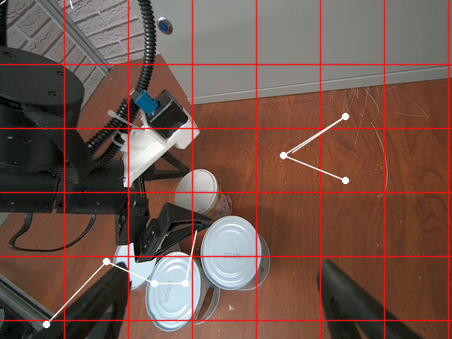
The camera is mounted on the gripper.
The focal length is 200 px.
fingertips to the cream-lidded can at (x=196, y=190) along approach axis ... 16.3 cm
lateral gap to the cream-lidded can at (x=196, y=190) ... Left by 3.3 cm
